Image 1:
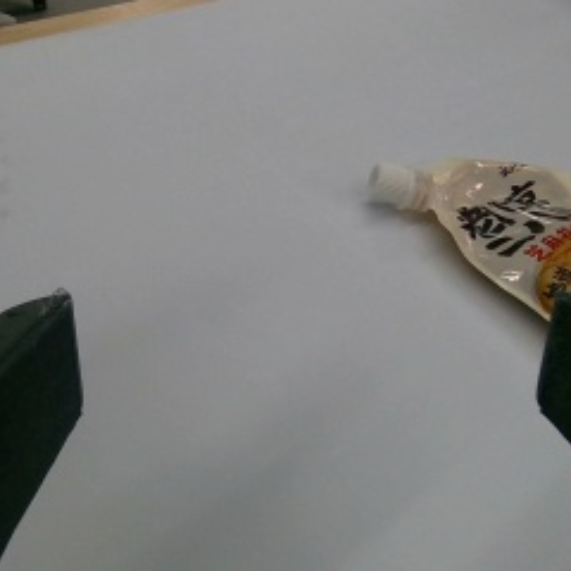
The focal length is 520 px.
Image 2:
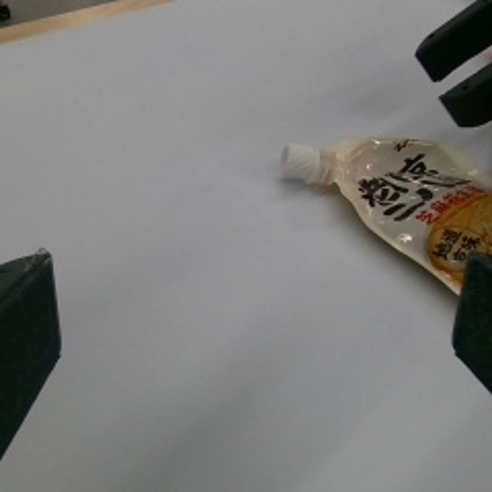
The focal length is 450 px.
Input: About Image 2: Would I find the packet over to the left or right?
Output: Right.
